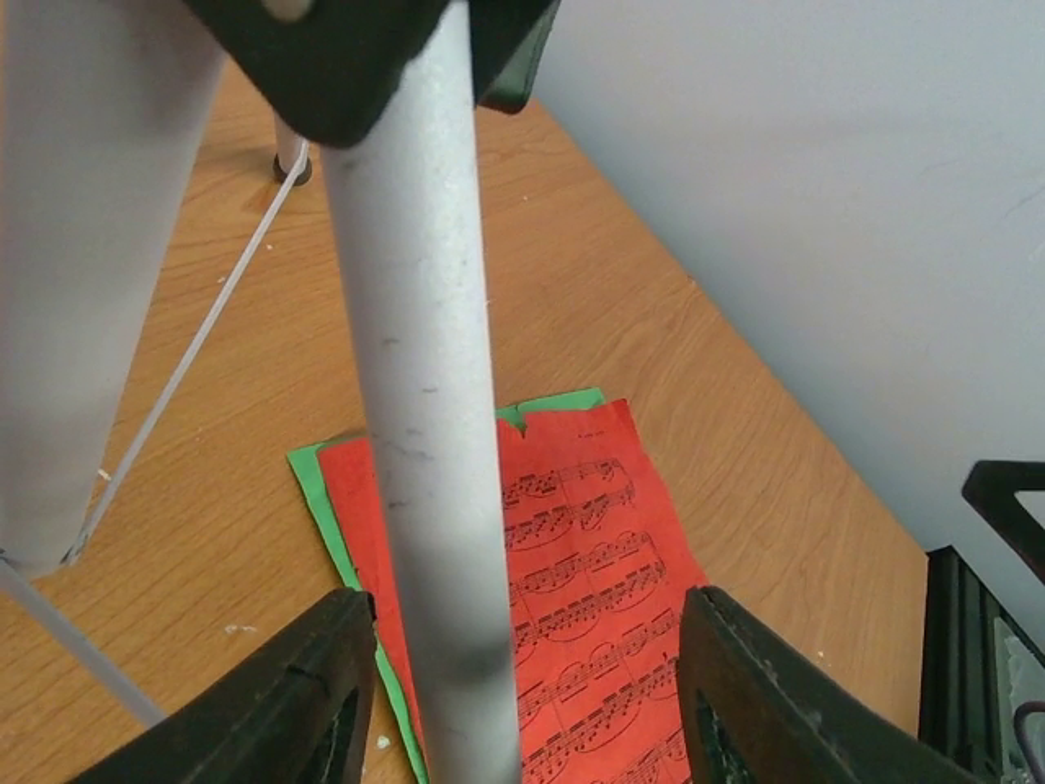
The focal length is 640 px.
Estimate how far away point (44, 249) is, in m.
0.08
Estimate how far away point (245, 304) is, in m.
0.29
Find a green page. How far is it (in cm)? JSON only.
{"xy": [302, 458], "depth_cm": 27.0}
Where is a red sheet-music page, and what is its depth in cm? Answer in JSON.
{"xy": [604, 570], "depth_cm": 33.7}
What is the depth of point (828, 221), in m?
0.55
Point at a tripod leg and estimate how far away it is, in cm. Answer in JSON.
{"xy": [404, 188], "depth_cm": 4.9}
